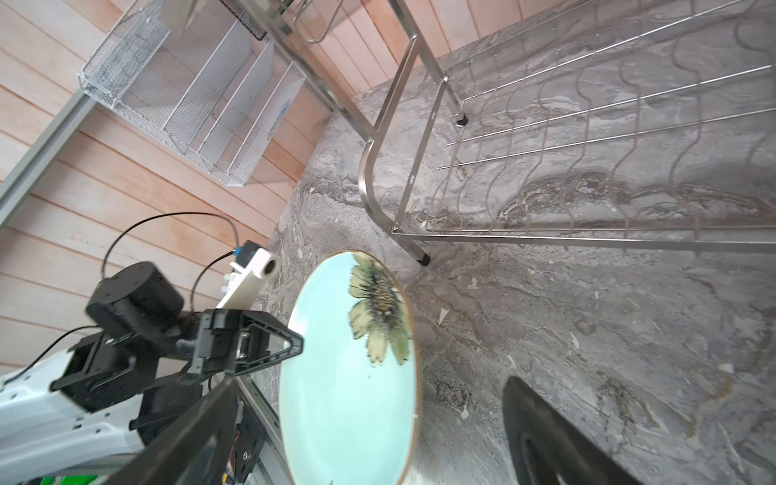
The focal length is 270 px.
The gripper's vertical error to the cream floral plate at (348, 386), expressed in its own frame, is 14 cm down.
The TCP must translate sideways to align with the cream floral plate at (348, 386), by 2 cm left.
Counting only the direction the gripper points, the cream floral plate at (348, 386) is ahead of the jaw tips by 10 cm.
